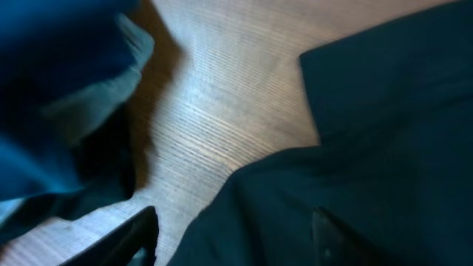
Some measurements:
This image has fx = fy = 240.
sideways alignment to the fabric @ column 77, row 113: Left by 10.7 cm
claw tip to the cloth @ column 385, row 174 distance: 13.3 cm
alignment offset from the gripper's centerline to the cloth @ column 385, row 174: Right by 10.8 cm / down by 3.0 cm
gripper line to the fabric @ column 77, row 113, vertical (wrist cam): Up by 1.4 cm
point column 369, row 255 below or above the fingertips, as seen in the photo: Below
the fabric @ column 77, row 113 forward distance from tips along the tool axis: 7.9 cm
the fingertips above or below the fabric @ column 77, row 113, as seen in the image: Below
